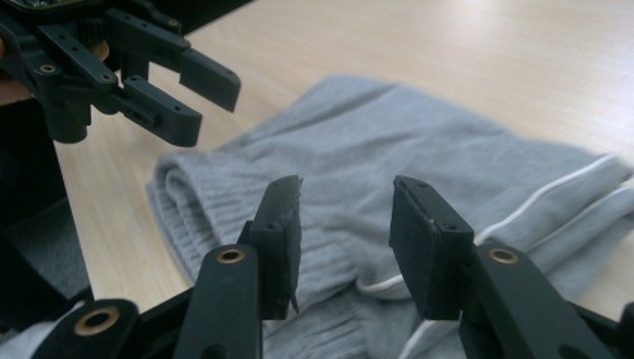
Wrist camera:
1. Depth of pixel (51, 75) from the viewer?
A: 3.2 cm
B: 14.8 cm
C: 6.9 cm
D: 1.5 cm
B
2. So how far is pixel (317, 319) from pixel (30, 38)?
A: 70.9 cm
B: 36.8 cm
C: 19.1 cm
C
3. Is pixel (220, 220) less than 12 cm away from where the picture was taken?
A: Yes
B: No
B
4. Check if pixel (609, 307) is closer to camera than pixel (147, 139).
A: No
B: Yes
B
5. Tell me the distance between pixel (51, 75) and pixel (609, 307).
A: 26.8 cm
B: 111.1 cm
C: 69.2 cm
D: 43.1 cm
A
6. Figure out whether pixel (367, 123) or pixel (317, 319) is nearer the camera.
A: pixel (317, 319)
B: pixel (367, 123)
A
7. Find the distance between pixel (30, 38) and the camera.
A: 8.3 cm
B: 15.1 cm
B
